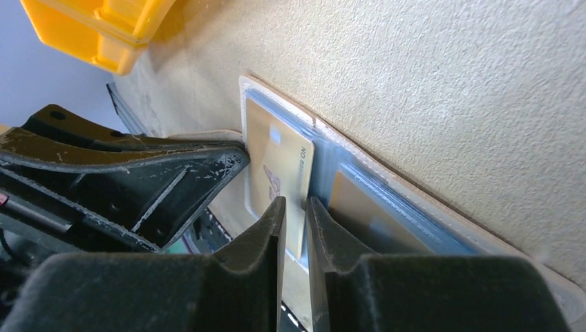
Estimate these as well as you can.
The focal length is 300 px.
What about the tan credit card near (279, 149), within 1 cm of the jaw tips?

no

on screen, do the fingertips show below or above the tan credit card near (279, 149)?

below

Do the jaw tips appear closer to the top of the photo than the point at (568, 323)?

yes

